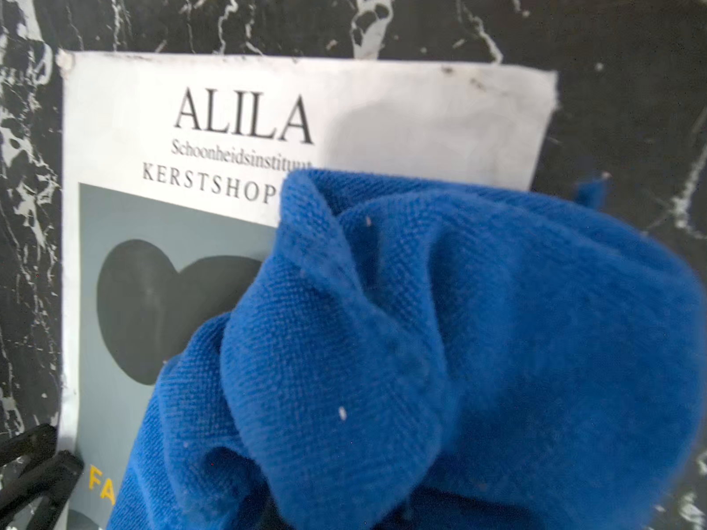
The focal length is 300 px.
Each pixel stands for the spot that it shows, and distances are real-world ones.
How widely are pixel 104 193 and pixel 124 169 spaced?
0.71 inches

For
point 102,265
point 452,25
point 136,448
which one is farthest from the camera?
point 102,265

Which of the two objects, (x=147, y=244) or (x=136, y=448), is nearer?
(x=136, y=448)

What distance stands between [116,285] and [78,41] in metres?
0.116

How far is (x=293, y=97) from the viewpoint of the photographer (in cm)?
10.7

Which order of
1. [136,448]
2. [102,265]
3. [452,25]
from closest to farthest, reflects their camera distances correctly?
1. [136,448]
2. [452,25]
3. [102,265]

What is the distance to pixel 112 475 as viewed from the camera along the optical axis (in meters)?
0.139

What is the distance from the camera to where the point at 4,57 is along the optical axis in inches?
5.80

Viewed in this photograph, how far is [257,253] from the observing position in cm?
10.6

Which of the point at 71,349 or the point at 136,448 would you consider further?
the point at 71,349

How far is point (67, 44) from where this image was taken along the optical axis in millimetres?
138

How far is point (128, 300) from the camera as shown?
12.6 centimetres

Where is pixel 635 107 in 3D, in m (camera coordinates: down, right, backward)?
(-0.047, 0.089, -0.103)

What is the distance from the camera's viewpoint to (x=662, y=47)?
0.330 ft

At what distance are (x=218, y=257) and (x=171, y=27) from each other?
3.91 inches

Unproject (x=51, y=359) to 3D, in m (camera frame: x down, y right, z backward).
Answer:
(0.054, -0.186, -0.165)

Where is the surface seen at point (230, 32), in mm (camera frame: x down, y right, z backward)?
(-90, -51, -119)

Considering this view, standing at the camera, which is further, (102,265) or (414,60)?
(102,265)

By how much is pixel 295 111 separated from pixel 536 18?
84 millimetres

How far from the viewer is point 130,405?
133 millimetres

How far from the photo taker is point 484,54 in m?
0.107

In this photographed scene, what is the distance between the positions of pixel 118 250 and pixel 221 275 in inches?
2.45

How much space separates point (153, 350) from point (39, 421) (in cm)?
15.2
